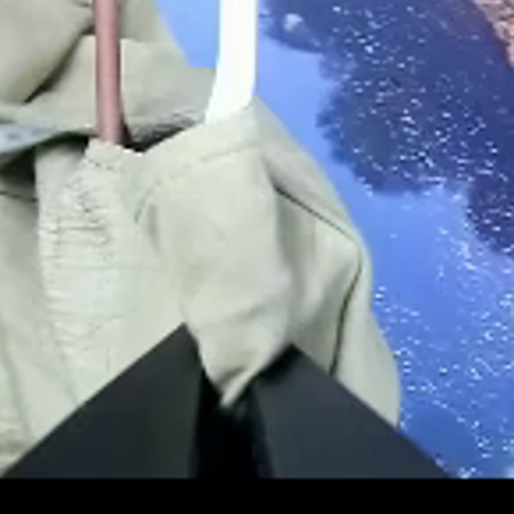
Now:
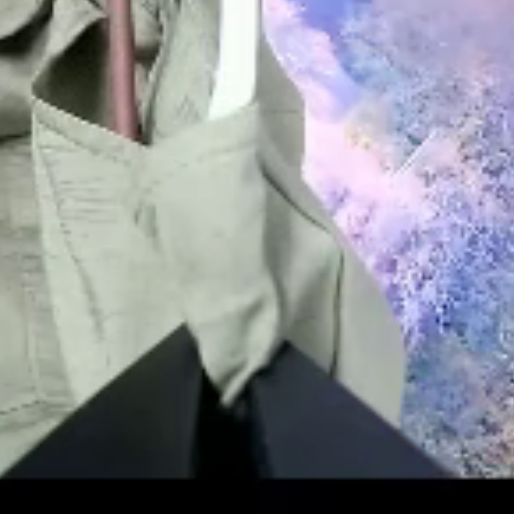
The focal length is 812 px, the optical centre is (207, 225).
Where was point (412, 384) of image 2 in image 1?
hidden
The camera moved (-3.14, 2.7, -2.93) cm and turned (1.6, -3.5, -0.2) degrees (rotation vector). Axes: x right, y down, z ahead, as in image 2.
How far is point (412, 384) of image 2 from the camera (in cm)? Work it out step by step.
Same point in image 1: hidden, so can't triangulate
Depth ~ 55.1 cm
